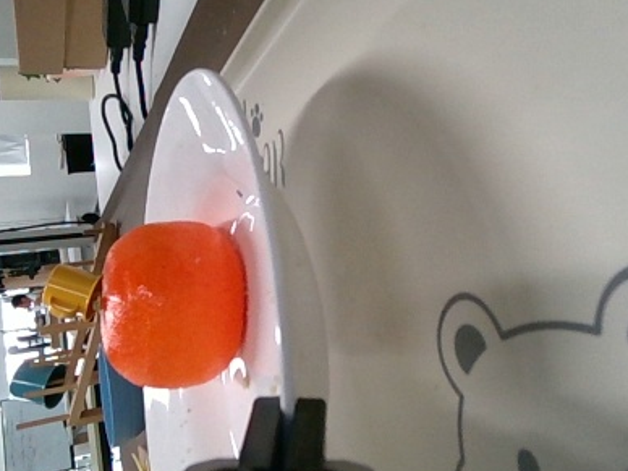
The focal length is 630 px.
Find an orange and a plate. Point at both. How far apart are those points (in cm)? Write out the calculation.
Orange: pixel (173, 308), depth ≈ 23.8 cm
Plate: pixel (209, 178), depth ≈ 27.5 cm
Gap across the image ≈ 5.1 cm
Depth gap = 27.5 - 23.8 = 3.7 cm
Straight-line distance = √(gap across the image² + depth gap²) = √(5.1² + 3.7²) = 6.3 cm
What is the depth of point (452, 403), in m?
0.208
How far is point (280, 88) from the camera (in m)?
0.322
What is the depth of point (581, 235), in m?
0.154
